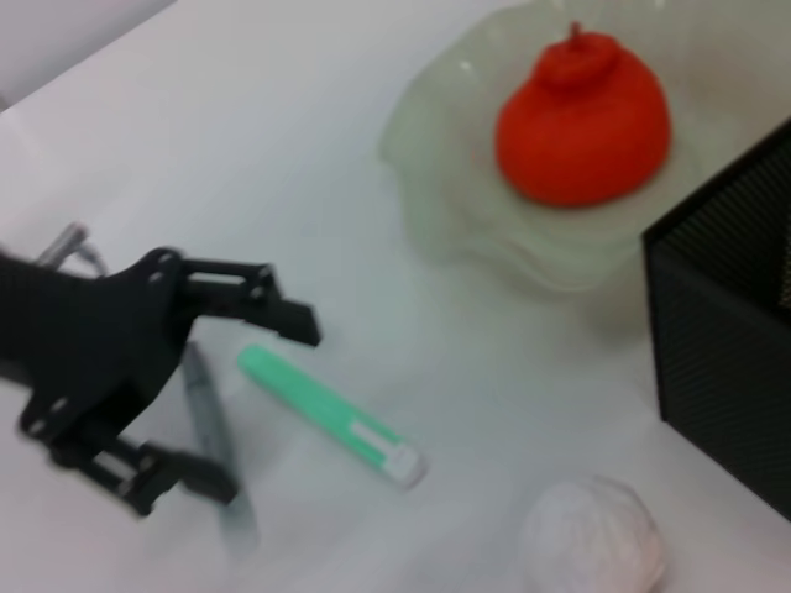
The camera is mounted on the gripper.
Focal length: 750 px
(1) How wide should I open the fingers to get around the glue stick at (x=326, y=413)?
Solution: 1.7 centimetres
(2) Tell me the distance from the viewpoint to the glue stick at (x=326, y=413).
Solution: 35.0 centimetres
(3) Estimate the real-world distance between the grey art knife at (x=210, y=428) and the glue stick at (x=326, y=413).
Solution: 6.1 centimetres
